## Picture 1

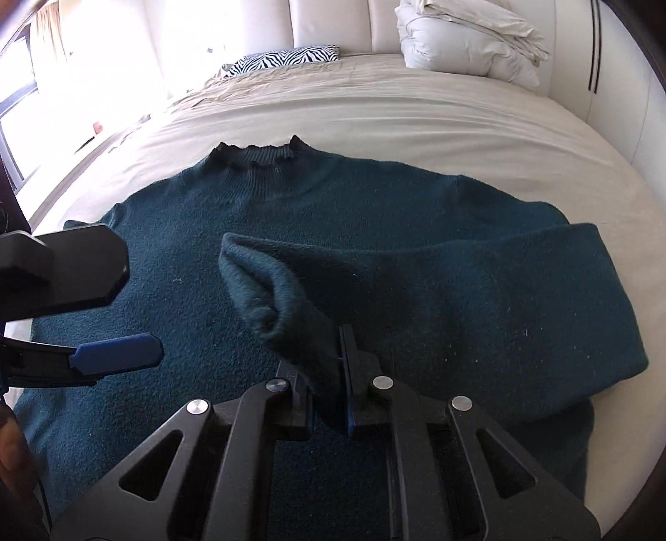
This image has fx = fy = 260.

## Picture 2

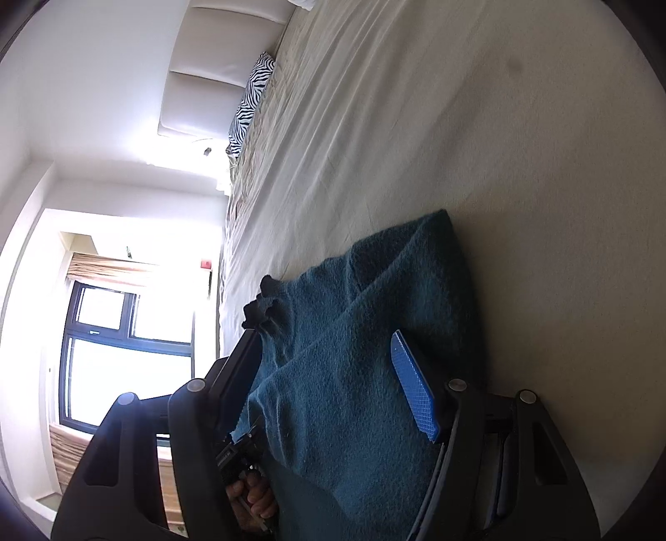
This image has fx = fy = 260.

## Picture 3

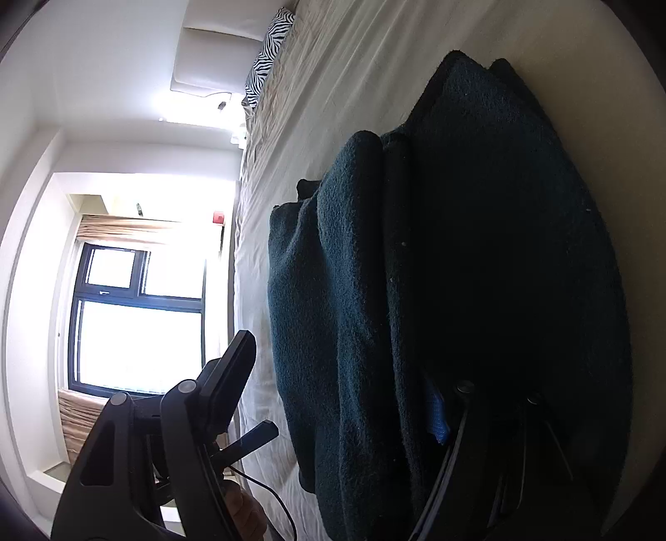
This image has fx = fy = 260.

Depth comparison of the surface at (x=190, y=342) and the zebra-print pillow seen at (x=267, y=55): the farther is the surface at (x=190, y=342).
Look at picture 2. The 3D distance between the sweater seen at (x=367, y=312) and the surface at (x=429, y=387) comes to 74 mm.
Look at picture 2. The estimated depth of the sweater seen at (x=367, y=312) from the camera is 148 mm.
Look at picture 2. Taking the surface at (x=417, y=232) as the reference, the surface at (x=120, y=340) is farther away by 1837 mm.
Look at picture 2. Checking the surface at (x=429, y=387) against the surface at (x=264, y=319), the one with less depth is the surface at (x=429, y=387).
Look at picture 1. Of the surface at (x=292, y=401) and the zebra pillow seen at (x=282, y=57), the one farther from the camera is the zebra pillow seen at (x=282, y=57).
